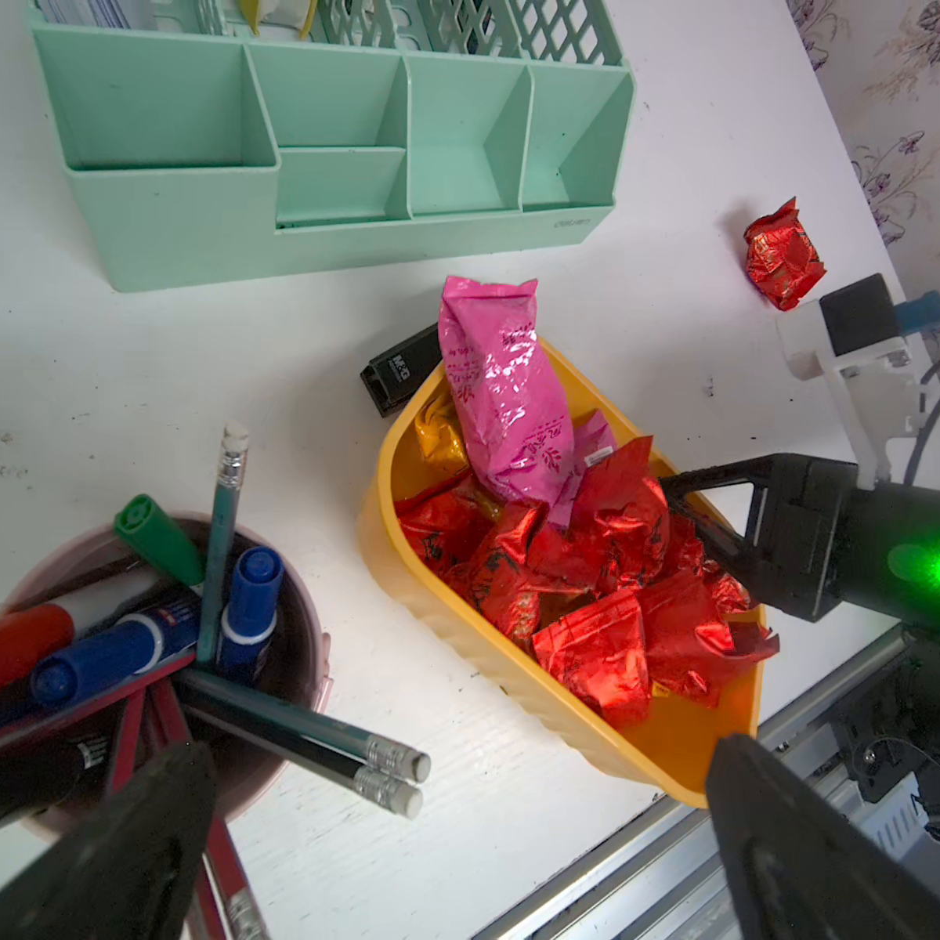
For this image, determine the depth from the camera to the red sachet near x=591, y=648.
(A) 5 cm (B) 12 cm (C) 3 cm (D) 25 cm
(D) 25 cm
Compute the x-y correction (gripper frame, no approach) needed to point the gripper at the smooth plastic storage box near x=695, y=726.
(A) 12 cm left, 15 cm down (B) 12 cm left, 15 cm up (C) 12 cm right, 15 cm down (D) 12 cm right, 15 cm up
(C) 12 cm right, 15 cm down
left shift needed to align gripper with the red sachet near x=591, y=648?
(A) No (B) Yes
(A) No
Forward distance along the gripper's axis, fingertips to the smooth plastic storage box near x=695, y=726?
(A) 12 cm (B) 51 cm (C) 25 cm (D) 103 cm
(A) 12 cm
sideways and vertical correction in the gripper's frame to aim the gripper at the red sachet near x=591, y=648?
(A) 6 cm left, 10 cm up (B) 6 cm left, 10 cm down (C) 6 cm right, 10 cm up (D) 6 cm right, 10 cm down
(D) 6 cm right, 10 cm down
